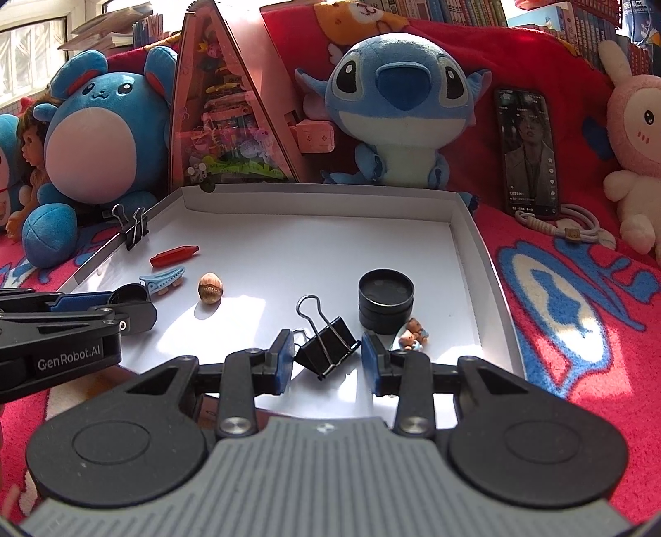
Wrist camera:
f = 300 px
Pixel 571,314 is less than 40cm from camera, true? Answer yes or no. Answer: yes
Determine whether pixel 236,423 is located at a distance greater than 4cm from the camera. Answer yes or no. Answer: yes
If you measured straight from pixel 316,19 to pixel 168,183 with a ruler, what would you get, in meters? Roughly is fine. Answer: Going straight from pixel 316,19 to pixel 168,183 covers 0.28m.
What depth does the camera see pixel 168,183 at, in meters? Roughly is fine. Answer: Along the camera's viewing axis, pixel 168,183 is 0.33m out.
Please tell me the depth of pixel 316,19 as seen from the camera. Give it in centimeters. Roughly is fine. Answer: The distance between the lens and pixel 316,19 is 30cm.
